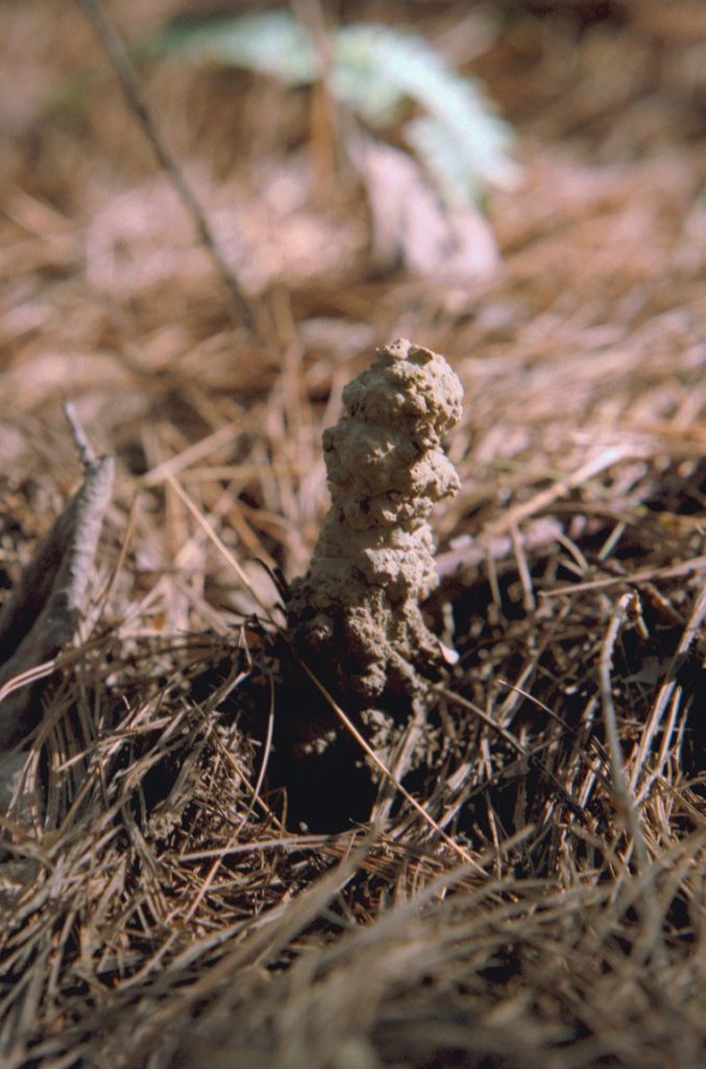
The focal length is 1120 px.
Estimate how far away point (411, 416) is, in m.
0.202
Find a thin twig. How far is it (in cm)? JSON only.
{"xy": [615, 737], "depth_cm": 19.6}
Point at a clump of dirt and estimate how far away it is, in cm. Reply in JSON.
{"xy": [369, 583], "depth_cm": 21.4}
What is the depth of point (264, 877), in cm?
20.3
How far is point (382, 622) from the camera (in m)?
0.217
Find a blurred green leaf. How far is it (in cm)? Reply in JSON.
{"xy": [378, 90], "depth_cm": 38.9}
